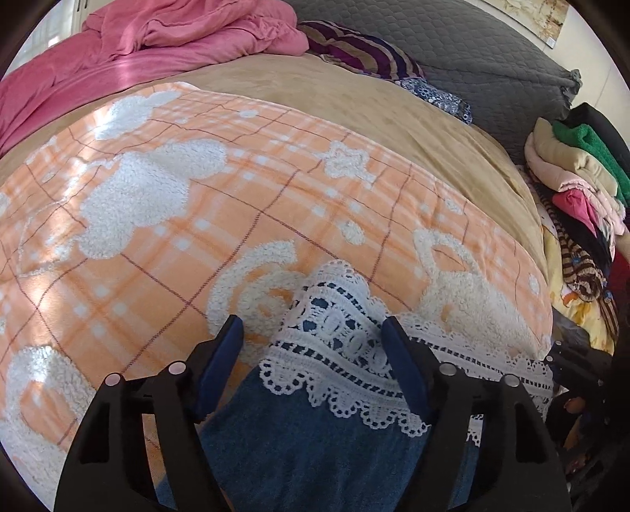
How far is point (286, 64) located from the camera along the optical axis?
0.469 m

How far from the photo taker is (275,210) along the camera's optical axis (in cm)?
15.7

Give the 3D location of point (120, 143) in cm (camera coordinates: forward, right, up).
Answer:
(16.4, -19.4, 11.6)

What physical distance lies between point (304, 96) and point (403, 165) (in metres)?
0.205

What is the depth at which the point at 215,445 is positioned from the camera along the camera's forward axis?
0.068m

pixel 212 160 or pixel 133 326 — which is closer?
pixel 133 326

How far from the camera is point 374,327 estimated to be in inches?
4.10

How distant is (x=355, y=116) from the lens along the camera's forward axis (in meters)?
0.311

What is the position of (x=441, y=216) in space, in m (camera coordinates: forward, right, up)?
(0.212, 0.127, 0.042)

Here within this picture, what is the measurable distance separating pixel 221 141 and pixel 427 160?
25.9cm

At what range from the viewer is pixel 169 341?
102 mm

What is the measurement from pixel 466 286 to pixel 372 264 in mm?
89

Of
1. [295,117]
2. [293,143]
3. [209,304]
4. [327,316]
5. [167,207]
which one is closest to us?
[327,316]

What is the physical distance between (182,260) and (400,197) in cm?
18.8

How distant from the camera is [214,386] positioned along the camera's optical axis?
73 millimetres

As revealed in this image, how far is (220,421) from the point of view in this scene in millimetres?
75

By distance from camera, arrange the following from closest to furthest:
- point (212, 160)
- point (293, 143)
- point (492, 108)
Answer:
1. point (212, 160)
2. point (293, 143)
3. point (492, 108)

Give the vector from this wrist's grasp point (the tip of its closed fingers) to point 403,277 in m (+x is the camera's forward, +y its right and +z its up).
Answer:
(0.022, 0.060, 0.023)

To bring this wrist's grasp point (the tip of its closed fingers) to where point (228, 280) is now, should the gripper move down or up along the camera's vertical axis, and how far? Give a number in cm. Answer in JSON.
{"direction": "up", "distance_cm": 2.3}

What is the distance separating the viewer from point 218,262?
13.3 centimetres

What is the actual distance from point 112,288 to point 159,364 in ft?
0.182

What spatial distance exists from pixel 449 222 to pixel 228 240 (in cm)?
20.0

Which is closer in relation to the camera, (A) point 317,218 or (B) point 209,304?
(B) point 209,304

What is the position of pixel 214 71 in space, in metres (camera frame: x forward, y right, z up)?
(0.354, -0.202, 0.385)

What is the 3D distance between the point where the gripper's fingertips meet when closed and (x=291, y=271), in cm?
3.2

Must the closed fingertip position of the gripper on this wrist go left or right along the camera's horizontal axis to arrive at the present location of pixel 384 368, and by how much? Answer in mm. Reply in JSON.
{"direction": "right", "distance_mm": 33}

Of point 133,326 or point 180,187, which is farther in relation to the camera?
point 180,187
